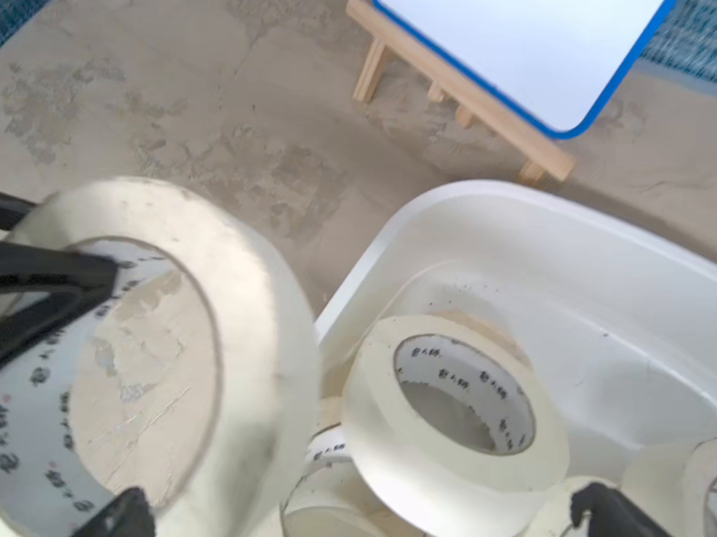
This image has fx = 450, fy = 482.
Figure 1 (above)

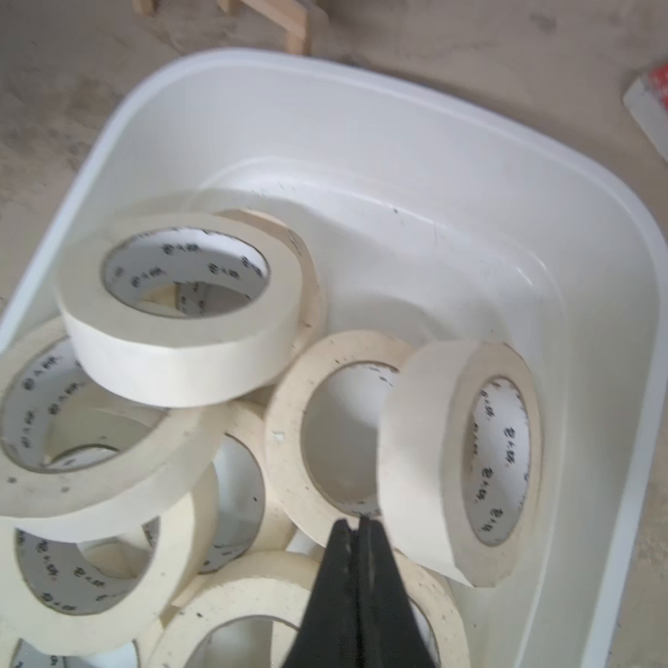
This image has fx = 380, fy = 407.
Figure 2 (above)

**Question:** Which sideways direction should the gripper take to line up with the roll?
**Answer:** Left.

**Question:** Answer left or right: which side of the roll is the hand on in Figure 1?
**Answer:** Left.

